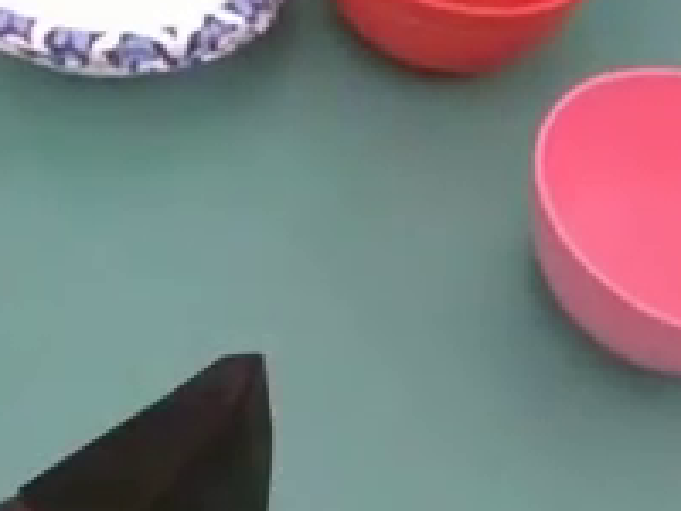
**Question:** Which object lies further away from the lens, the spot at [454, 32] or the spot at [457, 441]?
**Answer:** spot at [454, 32]

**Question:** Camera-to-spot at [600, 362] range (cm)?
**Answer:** 49.0

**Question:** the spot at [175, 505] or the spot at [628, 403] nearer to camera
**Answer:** spot at [175, 505]

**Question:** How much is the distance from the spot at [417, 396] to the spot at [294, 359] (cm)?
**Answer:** 5.4

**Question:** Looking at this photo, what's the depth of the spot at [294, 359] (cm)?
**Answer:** 47.2

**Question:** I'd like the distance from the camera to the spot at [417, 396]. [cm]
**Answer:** 46.8

